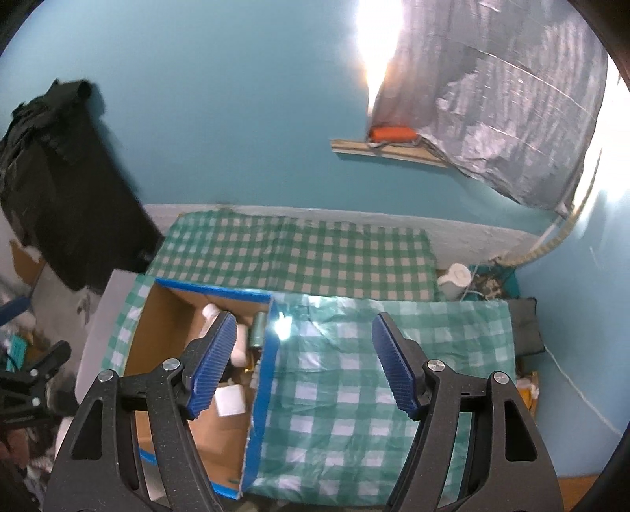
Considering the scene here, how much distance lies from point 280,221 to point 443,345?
2.538ft

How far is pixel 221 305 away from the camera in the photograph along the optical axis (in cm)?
41.3

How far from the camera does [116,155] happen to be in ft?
2.67

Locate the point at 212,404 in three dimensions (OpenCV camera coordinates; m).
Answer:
(-0.162, 0.262, 0.344)

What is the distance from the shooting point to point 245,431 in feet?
1.04

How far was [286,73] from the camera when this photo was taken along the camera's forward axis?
532 mm

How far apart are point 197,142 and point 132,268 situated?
2.594 ft

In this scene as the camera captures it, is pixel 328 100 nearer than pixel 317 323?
No

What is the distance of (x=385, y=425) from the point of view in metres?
0.31

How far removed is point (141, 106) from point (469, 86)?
1.11 m

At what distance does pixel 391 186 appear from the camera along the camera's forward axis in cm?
80.7

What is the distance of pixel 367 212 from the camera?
3.072 feet

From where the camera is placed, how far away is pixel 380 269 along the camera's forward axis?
0.86 metres

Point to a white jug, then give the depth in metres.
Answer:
(455, 278), 0.926 metres

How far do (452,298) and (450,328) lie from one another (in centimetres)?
73.3

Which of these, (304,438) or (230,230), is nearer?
(304,438)

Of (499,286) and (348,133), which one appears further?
(499,286)

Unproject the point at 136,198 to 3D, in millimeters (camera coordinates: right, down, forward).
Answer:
(-909, -305, 1053)
